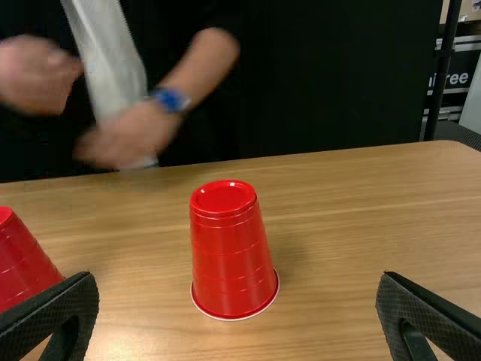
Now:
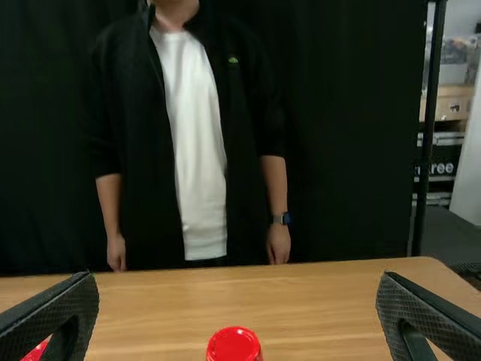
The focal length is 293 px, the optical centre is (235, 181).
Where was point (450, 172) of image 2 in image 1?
[464, 83]
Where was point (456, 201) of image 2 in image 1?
[467, 115]
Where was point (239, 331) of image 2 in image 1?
[231, 183]
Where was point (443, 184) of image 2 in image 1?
[454, 97]
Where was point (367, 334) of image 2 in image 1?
[379, 206]
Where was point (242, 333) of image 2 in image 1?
[234, 185]
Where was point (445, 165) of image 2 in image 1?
[459, 75]
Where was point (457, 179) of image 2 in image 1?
[471, 89]
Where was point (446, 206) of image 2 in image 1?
[456, 120]
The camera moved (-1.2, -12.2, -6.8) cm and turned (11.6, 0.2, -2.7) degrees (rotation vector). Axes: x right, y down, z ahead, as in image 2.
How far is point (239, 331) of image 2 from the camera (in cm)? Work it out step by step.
Match in image 1: (231, 183)
Lens distortion: small
Corrected for the turn = (231, 183) rotated by (-11.6, -0.2, 2.7) degrees = (228, 243)
Parallax in y = 243 - 331 = -88 px
Pixels from centre = 243 - 181 = 62 px
Depth = (focal length · move down - pixels from centre · move ahead) / parallax = (293 · (-12.2) - 62 · (-6.8)) / (-88) = (-3574.6 - (-421.6)) / (-88) = -3153 / (-88) = 35.8 cm
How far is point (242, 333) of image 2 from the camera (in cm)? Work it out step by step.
Match in image 1: (234, 185)
Lens distortion: small
Corrected for the turn = (234, 185) rotated by (-11.6, -0.2, 2.7) degrees = (231, 245)
Parallax in y = 245 - 333 = -88 px
Pixels from centre = 245 - 181 = 64 px
Depth = (focal length · move down - pixels from centre · move ahead) / parallax = (293 · (-12.2) - 64 · (-6.8)) / (-88) = (-3574.6 - (-435.2)) / (-88) = -3139.4 / (-88) = 35.7 cm
